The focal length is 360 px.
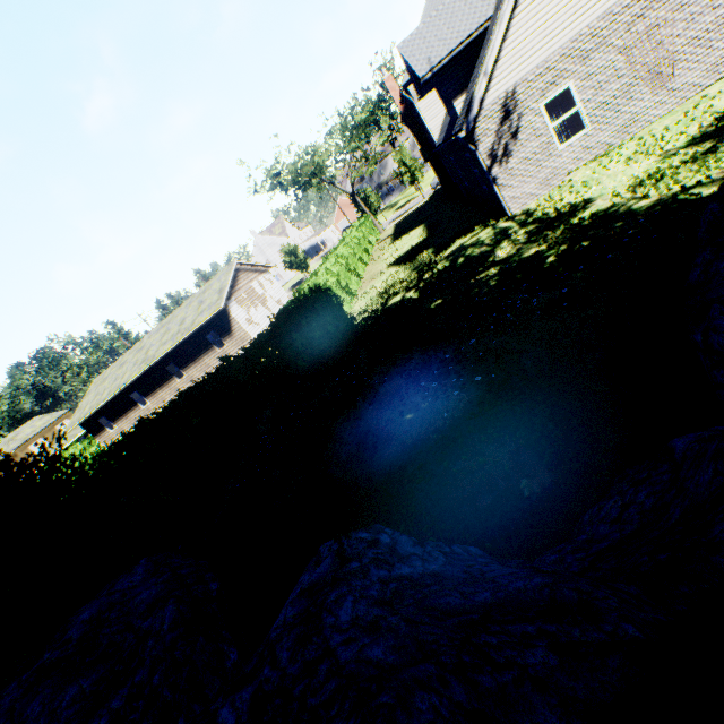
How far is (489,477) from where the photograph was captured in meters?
4.78

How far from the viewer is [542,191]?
41.5ft

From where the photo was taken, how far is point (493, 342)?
23.7ft

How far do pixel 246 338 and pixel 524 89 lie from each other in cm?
2243

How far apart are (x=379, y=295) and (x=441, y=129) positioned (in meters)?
10.4

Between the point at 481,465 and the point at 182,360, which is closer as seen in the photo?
the point at 481,465

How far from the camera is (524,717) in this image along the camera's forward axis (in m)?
1.21

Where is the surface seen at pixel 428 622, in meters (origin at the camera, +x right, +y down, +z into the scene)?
(0.26, 1.02, 1.42)

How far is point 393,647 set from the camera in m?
1.33

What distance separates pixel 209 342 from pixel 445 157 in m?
20.8

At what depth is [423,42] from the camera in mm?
12570

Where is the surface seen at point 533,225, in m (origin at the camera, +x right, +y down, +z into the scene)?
(5.20, -4.14, 10.98)

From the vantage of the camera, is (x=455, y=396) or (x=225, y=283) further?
(x=225, y=283)

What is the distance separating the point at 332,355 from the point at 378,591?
11299mm

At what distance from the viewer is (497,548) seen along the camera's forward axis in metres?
3.94

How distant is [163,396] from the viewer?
31000 millimetres

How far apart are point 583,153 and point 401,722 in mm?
15347

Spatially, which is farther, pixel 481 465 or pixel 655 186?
pixel 655 186

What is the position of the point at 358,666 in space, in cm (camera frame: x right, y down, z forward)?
(-1, 109, 129)

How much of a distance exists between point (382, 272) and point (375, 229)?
61.7ft

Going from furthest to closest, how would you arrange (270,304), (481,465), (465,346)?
(270,304), (465,346), (481,465)

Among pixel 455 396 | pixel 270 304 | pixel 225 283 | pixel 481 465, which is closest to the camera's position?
pixel 481 465

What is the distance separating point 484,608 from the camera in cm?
152
